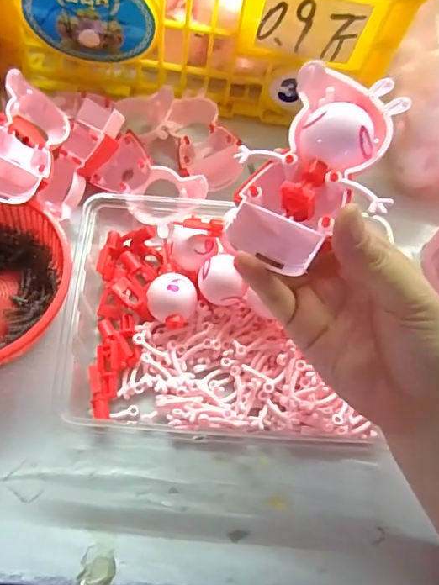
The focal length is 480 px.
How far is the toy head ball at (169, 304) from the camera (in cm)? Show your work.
Endpoints: (172, 272), (172, 329)
True size ≈ 3.9 cm
Apparent size = 329 - 272 = 57 px
Depth = focal length * true size / apparent size = 480 * 3.9 / 57 = 32.8 cm
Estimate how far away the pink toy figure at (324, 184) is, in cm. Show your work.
Endpoints: (323, 63), (288, 277)
True size ≈ 10.9 cm
Apparent size = sqrt((323 - 288)^2 + (277 - 63)^2) = 217 px
Depth = focal length * true size / apparent size = 480 * 10.9 / 217 = 24.1 cm
